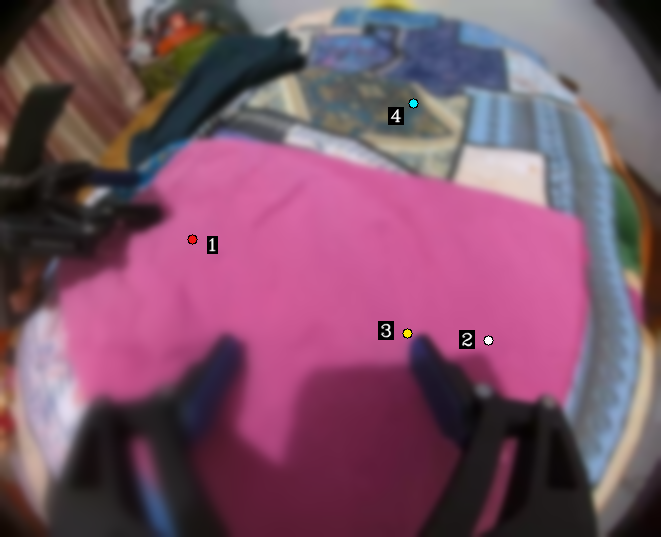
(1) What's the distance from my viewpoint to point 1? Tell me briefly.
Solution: In camera coordinates, point 1 has a depth of 153mm.
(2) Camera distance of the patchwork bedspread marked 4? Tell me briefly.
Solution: The distance from the camera to the patchwork bedspread marked 4 is 248mm.
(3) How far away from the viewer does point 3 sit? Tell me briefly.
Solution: From where the picture was taken, point 3 is about 119mm away.
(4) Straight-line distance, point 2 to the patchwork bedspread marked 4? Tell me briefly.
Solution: The distance of point 2 from the patchwork bedspread marked 4 is about 280mm.
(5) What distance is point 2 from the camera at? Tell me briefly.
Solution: The camera is separated from point 2 by 111mm.
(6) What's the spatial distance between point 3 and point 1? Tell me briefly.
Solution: Point 3 and point 1 sit about 142mm from each other.
